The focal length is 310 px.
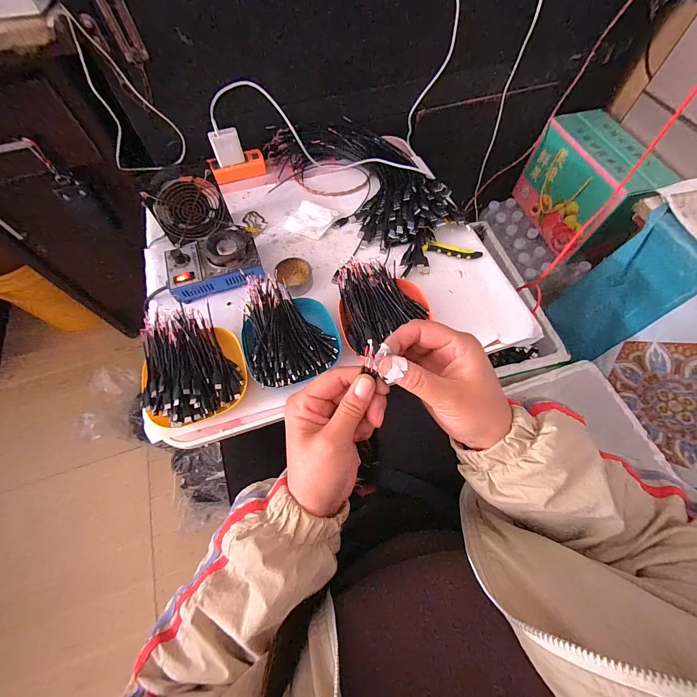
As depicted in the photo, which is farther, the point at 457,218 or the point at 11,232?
the point at 11,232

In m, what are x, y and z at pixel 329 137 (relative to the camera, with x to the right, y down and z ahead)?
(-0.041, -0.457, 0.676)

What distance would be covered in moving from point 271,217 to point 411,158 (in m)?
0.333

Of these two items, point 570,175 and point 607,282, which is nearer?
point 607,282

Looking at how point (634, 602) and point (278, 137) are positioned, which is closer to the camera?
point (634, 602)

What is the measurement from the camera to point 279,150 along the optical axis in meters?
0.679

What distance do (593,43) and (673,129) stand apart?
0.265 m

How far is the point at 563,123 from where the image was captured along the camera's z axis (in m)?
0.825

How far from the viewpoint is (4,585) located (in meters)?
0.910

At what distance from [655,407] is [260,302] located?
857 millimetres

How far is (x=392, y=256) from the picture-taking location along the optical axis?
1.834ft

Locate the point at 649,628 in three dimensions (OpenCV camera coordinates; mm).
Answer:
(166, 154, 172)

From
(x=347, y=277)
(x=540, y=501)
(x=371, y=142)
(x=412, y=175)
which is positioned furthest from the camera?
(x=371, y=142)

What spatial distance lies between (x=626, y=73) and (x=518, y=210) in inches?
14.18

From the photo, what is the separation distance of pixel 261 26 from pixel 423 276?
52.7 centimetres

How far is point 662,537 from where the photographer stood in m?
0.251

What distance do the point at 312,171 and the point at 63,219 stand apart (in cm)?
63.9

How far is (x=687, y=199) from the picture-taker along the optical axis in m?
0.582

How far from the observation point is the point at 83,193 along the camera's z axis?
63.5 cm

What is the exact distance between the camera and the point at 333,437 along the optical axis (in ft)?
0.747

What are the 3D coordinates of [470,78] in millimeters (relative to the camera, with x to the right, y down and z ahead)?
(273, -604, 699)

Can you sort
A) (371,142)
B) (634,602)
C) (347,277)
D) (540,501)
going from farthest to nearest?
1. (371,142)
2. (347,277)
3. (540,501)
4. (634,602)

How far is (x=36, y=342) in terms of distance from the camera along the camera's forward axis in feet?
3.869
